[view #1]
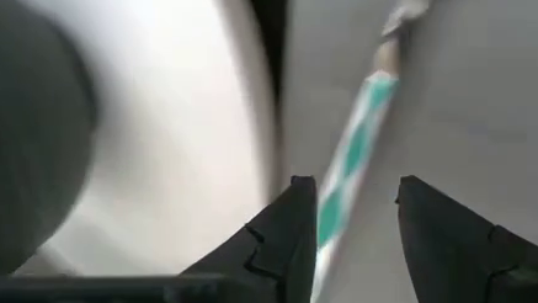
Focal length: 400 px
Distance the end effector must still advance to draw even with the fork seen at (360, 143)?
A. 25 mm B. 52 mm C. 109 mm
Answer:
A
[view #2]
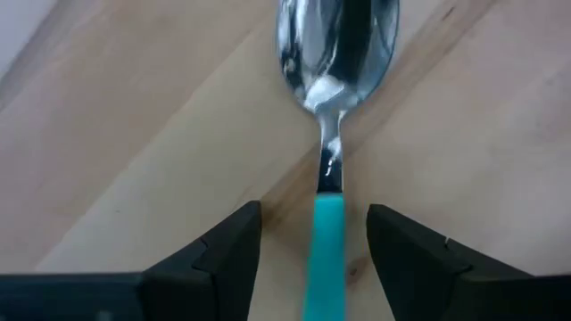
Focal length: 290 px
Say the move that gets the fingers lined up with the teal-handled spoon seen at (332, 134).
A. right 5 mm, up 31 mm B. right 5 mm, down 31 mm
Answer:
A
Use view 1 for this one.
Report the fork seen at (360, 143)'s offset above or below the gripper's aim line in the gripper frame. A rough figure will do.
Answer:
Up 5 mm
